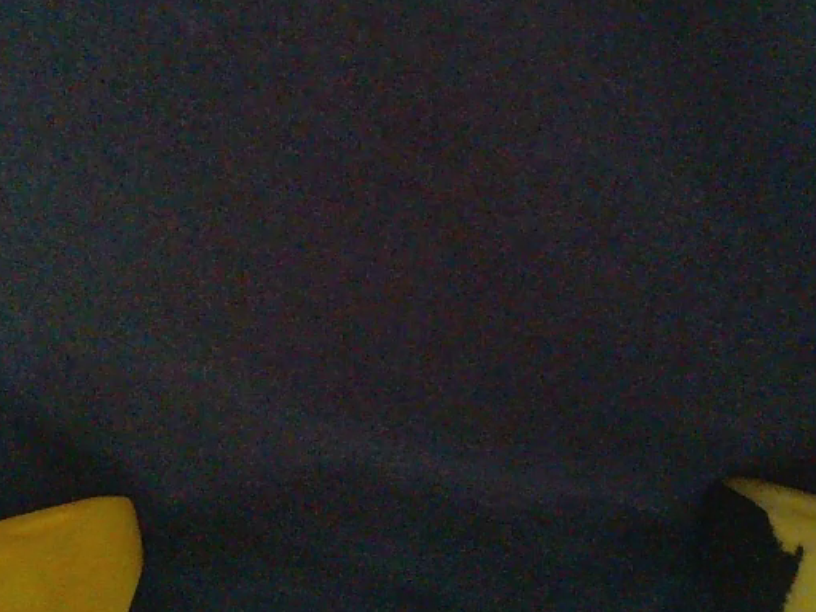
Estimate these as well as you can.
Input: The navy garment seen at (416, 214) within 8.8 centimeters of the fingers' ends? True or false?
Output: true
